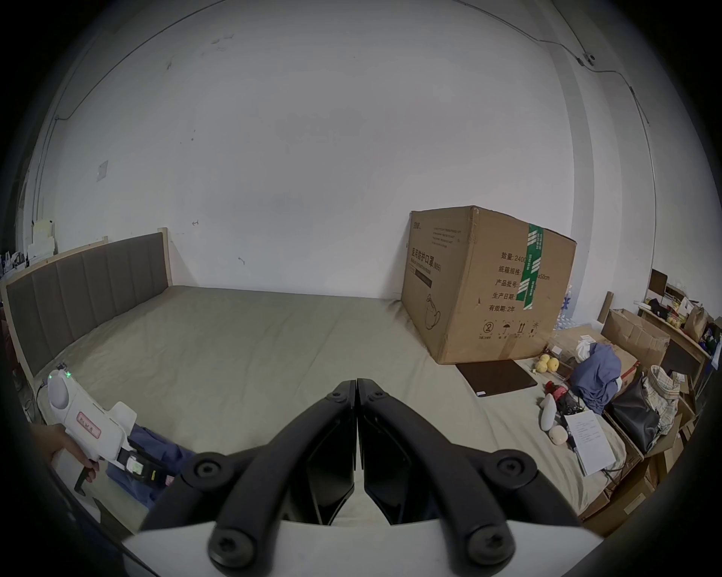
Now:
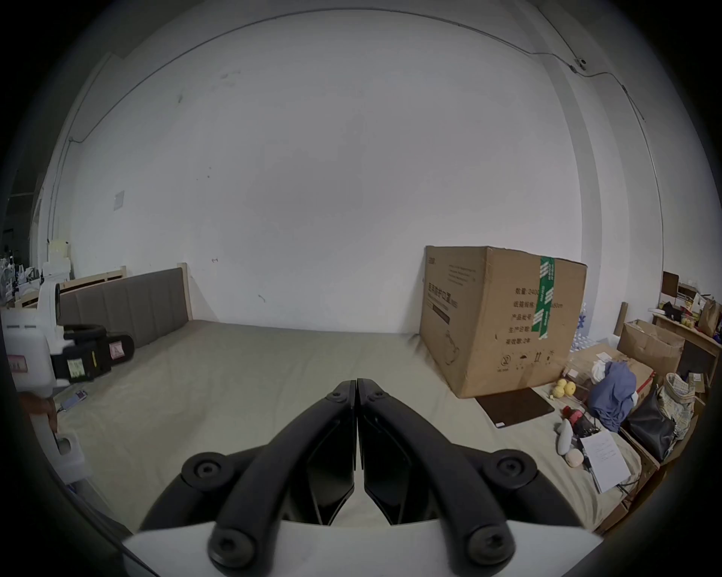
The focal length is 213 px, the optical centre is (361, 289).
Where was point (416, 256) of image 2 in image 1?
[400, 221]
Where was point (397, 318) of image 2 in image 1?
[378, 283]
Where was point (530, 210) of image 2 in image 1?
[521, 186]
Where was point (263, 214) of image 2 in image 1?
[245, 175]
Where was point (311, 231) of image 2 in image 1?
[293, 192]
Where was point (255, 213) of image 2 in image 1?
[237, 174]
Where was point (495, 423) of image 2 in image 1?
[476, 391]
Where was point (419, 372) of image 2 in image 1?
[399, 336]
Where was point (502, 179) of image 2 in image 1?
[494, 152]
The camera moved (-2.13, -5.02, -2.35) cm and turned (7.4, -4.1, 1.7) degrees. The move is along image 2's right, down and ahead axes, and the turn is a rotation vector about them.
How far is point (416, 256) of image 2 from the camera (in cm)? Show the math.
Same point in image 1: (400, 221)
Lens distortion: small
With the camera's turn undone = (400, 221) rotated by (-7.4, 4.1, -1.7) degrees = (413, 248)
Parallax in y = 248 - 256 = -8 px, too small to triangulate
Depth by eye ≈ 112.8 cm
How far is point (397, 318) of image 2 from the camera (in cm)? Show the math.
Same point in image 1: (378, 283)
Lens distortion: small
With the camera's turn undone = (378, 283) rotated by (-7.4, 4.1, -1.7) degrees = (394, 310)
Parallax in y = 310 - 318 = -8 px, too small to triangulate
Depth by eye ≈ 119.2 cm
